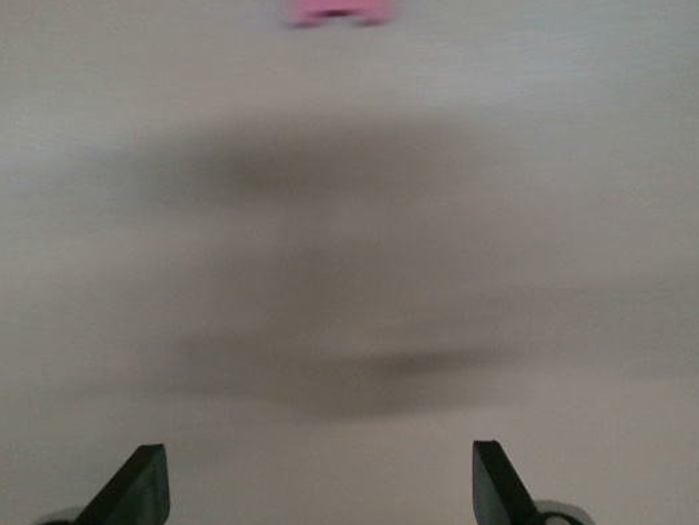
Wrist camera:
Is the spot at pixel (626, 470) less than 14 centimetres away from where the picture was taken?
no
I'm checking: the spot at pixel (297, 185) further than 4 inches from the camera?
yes
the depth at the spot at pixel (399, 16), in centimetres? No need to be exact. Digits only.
19
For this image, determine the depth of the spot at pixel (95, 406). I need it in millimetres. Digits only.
252
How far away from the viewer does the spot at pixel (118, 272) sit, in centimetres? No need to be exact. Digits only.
23
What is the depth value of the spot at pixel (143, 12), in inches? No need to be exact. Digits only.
8
